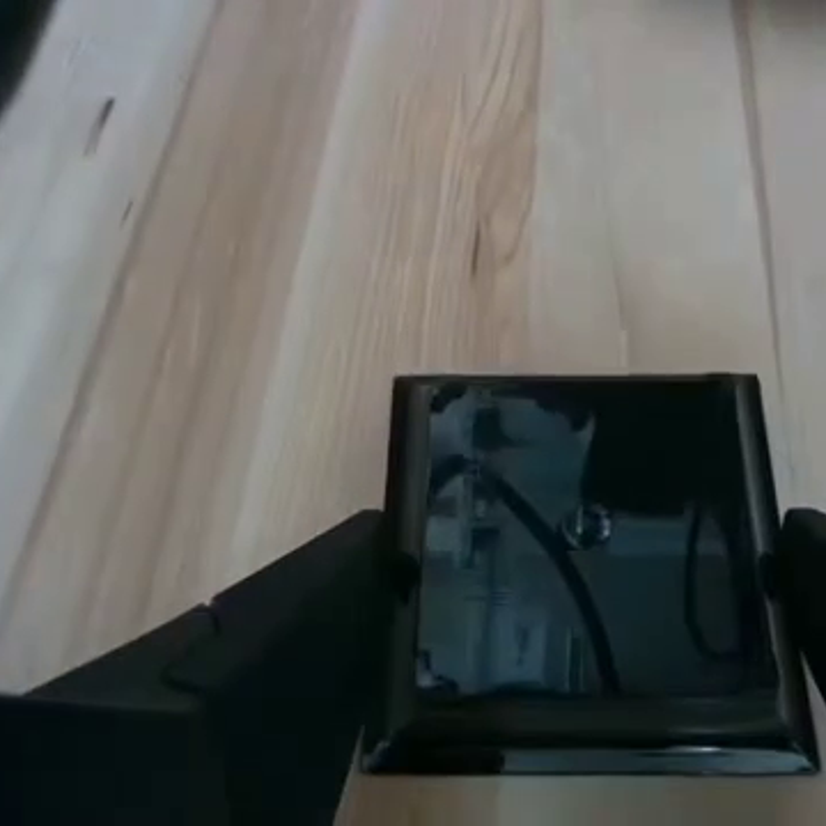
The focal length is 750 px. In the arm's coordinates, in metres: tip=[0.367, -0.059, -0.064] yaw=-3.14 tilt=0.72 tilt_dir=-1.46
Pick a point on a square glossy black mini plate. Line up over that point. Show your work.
Square glossy black mini plate: pixel (586, 572)
Going straight down, the gripper lands at: (591, 550)
Error right in the picture ≈ -0.001 m
Error up in the picture ≈ -0.006 m
Picture right, in the arm's axes = (cos(yaw), sin(yaw)) = (cos(-3.14), sin(-3.14)) = (-1.000, -0.002)
Picture up, in the arm's axes = (-sin(yaw), cos(yaw)) = (0.002, -1.000)
Move = error right × picture right + error up × picture up = -0.001 × (-1.000, -0.002) + (-0.006) × (0.002, -1.000) = (0.001, 0.006) m
Goal = tip + move = (0.367, -0.059) + (0.001, 0.006) = (0.368, -0.053) m
Length of the move = √(0.001² + 0.006²) = 0.006 m
Already lined up (within 0.02 m)? 0.006 < 0.02, so yes
